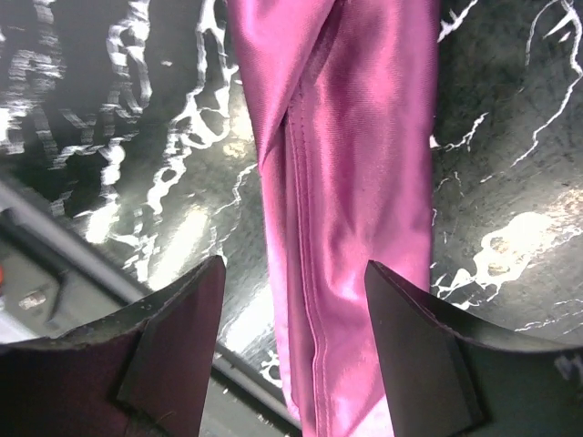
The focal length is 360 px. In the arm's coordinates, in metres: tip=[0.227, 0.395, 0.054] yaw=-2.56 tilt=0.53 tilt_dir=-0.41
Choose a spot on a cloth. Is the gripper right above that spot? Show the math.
Cloth: pixel (339, 75)
Spot straight below the gripper: (315, 229)
Gap right in the image ≈ 0.010 m
Gap up in the image ≈ 0.073 m
Image right, in the arm's axes = (cos(yaw), sin(yaw)) = (cos(-2.56), sin(-2.56)) = (-0.836, -0.549)
Image up, in the arm's axes = (-sin(yaw), cos(yaw)) = (0.549, -0.836)
Move = gap right × image right + gap up × image up = 0.010 × (-0.836, -0.549) + 0.073 × (0.549, -0.836) = (0.032, -0.067) m
New position = tip + move = (0.227, 0.395) + (0.032, -0.067) = (0.259, 0.328) m
Length of the move = √(0.032² + (-0.067)²) = 0.074 m
Lined up (within 0.02 m)? 0.074 ≥ 0.02, so no
